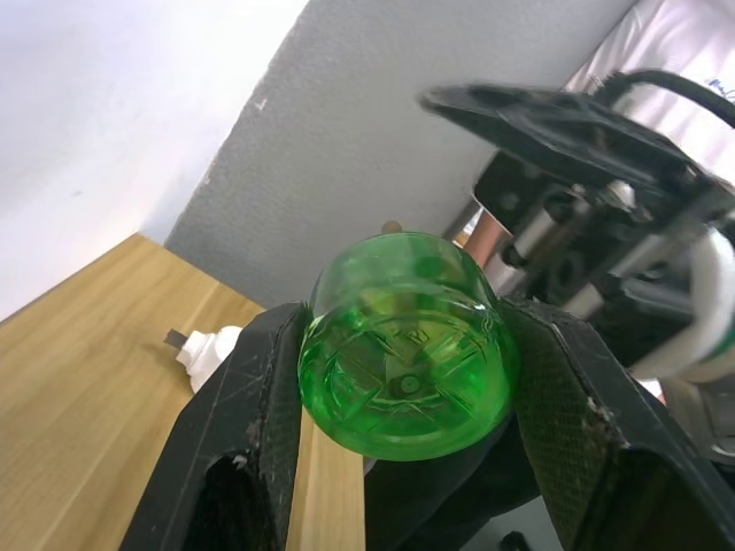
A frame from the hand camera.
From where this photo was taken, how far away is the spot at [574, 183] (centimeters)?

I'd say 11.0 centimeters.

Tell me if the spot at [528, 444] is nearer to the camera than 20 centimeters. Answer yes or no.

yes

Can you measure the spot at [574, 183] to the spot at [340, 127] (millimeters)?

Best guess: 542 millimeters.

